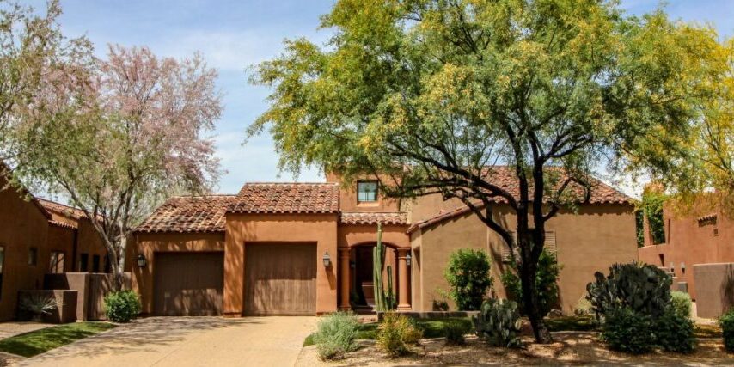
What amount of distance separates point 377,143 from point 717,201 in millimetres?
13861

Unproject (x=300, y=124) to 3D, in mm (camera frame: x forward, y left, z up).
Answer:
(12734, 1391, 1239)

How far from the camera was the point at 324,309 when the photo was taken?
21766mm

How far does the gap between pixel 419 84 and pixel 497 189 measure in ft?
10.9

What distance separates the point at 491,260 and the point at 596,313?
5.80 meters

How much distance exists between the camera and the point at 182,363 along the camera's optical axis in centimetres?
1238

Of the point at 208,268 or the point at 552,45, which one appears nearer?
the point at 552,45

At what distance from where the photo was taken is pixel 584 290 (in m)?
20.2

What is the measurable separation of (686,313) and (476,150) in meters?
7.55

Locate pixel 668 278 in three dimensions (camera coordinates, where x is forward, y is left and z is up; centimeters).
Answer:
(1370, -677, -212)

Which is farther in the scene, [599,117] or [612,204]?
[612,204]

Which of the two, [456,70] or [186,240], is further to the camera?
[186,240]

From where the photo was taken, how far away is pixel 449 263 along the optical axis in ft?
66.0

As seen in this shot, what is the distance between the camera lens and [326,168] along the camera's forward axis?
1377 centimetres

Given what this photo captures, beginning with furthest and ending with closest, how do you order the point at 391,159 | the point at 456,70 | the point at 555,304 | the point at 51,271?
the point at 51,271 > the point at 555,304 > the point at 391,159 > the point at 456,70

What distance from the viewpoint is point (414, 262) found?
22797mm

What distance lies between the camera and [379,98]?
40.5ft

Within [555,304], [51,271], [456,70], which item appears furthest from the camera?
[51,271]

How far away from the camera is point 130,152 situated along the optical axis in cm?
2020

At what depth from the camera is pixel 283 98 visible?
43.0 ft

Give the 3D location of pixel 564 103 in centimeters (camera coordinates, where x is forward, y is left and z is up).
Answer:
(1202, -389, 158)

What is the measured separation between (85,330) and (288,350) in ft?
21.5

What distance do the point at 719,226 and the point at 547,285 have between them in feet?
39.1
